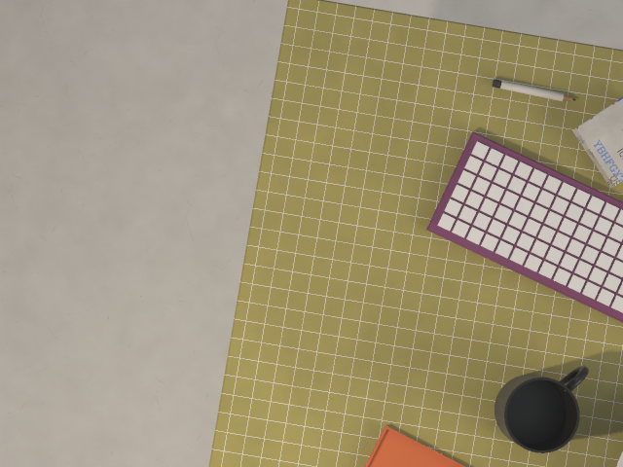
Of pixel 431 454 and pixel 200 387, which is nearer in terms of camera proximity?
pixel 431 454

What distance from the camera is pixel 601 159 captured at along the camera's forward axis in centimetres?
198.9

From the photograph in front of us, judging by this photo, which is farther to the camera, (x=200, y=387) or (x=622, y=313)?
(x=200, y=387)

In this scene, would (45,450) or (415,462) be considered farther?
(45,450)

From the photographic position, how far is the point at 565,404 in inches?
78.14

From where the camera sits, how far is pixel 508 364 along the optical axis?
6.579 feet

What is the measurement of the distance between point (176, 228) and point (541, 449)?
3.031 feet

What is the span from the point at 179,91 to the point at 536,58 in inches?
31.64

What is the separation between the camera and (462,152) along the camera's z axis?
2011 mm

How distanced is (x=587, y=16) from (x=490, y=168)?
0.760 m

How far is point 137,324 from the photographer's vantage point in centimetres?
264.8

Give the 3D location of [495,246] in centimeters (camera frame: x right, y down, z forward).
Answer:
(22.0, 1.6, 199.8)

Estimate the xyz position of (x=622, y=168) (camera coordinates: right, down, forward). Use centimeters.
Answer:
(36.9, -7.7, 198.9)

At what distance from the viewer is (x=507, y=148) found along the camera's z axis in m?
2.005

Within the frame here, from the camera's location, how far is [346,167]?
201.7 cm

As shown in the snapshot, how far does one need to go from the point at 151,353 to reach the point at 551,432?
33.25 inches

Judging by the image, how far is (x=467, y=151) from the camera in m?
2.004
